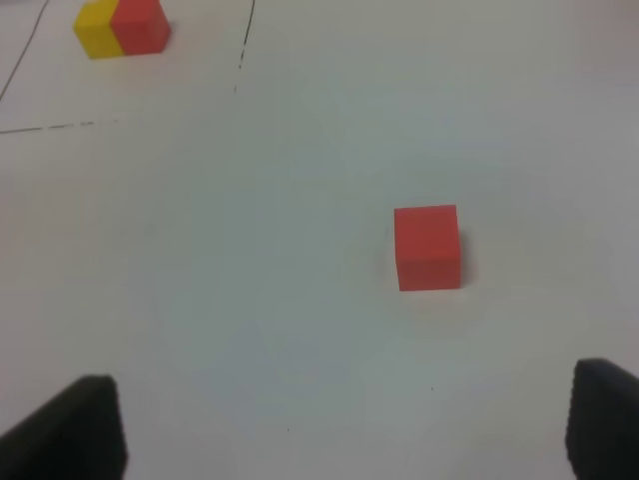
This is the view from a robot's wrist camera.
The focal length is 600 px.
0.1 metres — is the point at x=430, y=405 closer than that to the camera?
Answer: No.
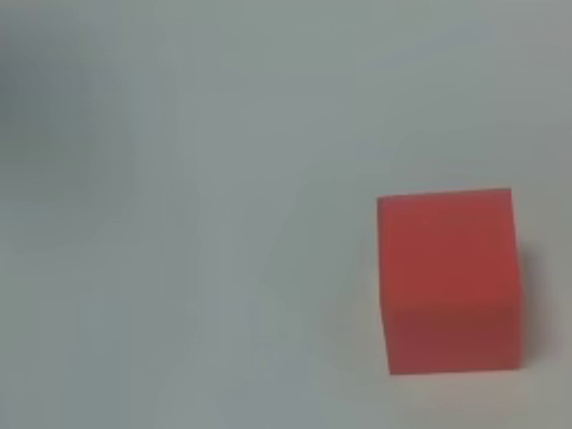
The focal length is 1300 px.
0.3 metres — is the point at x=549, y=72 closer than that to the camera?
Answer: No.
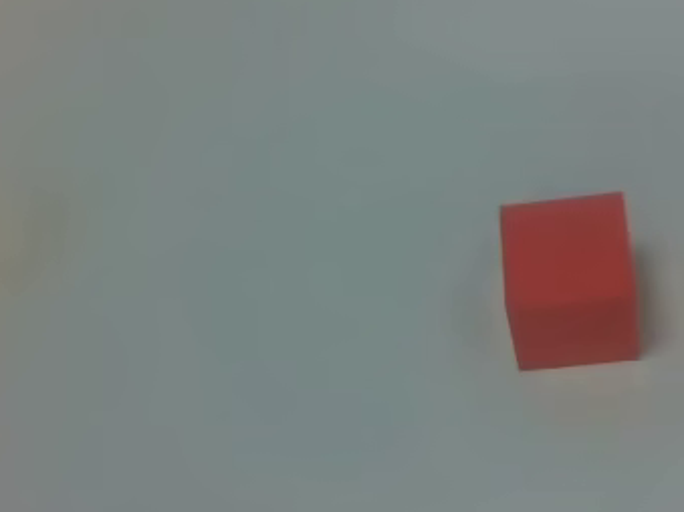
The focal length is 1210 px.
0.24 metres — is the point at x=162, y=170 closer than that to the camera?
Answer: No.
